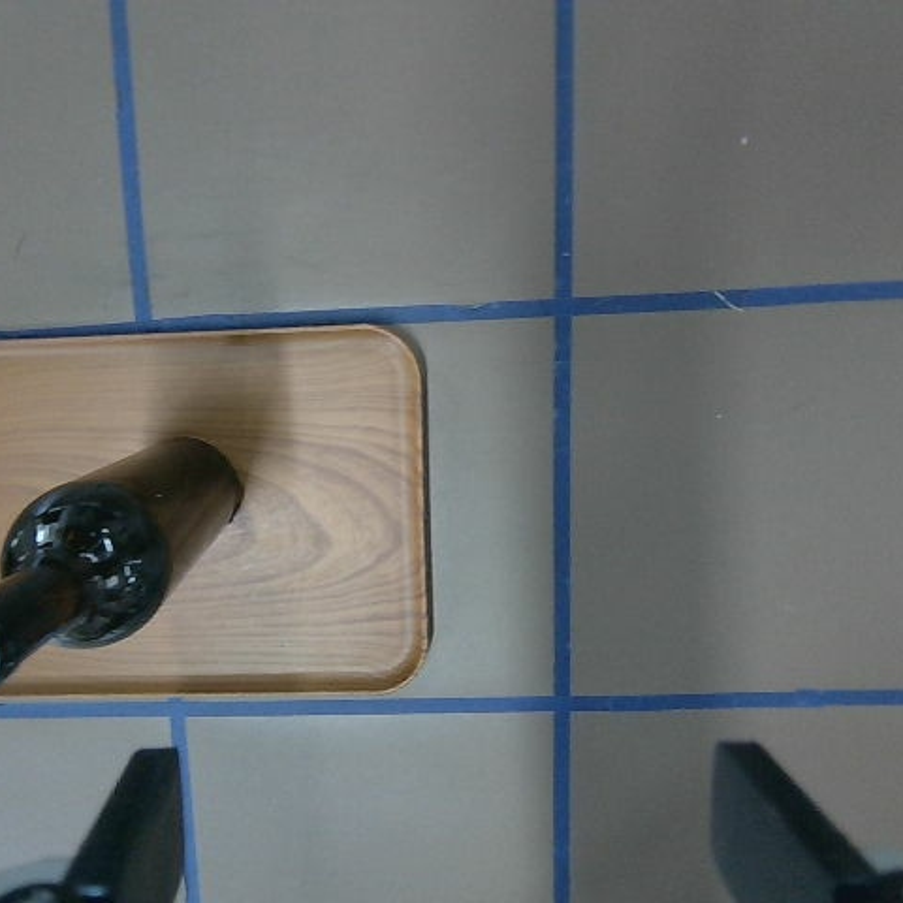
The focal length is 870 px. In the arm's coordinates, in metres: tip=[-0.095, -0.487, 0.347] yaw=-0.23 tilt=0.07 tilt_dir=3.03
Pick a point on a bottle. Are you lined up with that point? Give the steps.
Bottle: at (95, 554)
Going straight down, the gripper lands at: (442, 477)
Offset right in the image: about -0.141 m
Offset up in the image: about -0.003 m
Image right, in the arm's axes = (cos(yaw), sin(yaw)) = (cos(-0.23), sin(-0.23)) = (0.974, -0.228)
Image up, in the arm's axes = (-sin(yaw), cos(yaw)) = (0.228, 0.974)
Move = offset right * image right + offset up * image up = -0.141 * (0.974, -0.228) + (-0.003) * (0.228, 0.974) = (-0.138, 0.029) m
Target = tip + move = (-0.095, -0.487) + (-0.138, 0.029) = (-0.233, -0.458) m
Length of the move = sqrt((-0.138)^2 + 0.029^2) = 0.141 m
Lined up (within 0.02 m)? 0.141 >= 0.02, so no
